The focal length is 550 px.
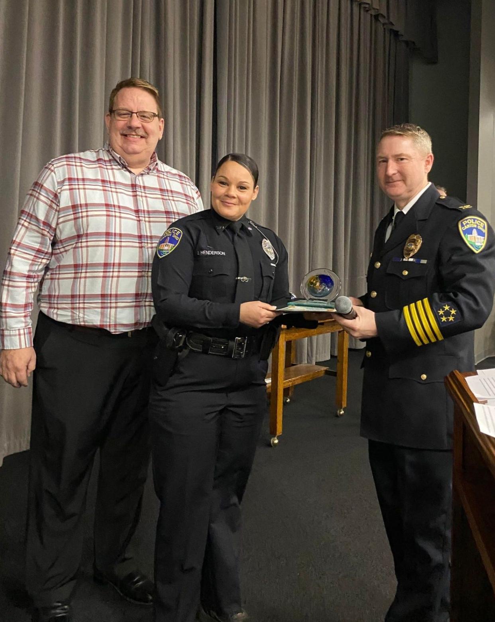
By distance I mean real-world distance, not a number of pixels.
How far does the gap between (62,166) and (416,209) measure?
102 centimetres

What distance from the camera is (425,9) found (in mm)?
6430

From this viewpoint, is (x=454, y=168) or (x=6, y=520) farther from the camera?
(x=454, y=168)

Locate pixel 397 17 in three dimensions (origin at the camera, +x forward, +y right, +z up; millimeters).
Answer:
(6004, 1626, 3177)

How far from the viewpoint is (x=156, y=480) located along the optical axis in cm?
151

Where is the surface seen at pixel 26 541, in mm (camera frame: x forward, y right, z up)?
(1650, -658, -686)

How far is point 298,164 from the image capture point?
5.20 m

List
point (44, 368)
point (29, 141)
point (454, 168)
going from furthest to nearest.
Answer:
point (454, 168), point (29, 141), point (44, 368)

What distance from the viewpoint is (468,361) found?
4.91 feet

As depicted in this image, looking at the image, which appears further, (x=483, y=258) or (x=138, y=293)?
(x=138, y=293)

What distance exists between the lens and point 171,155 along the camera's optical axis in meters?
3.83

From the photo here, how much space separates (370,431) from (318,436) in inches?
77.4

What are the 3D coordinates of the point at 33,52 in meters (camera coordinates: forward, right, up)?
(3.06, -1.18, 1.43)

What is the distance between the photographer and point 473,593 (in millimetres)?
1194

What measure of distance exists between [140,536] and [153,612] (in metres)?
0.71

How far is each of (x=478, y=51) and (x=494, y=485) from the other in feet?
18.8

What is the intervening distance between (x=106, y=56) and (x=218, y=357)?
2707 mm

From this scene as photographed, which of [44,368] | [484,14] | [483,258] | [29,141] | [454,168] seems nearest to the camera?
[483,258]

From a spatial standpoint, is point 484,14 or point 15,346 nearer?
point 15,346

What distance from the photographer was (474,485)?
1.17 meters

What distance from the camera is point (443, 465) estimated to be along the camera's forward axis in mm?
1447

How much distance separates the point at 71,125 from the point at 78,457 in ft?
7.48

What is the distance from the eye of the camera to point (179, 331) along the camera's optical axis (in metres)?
1.46
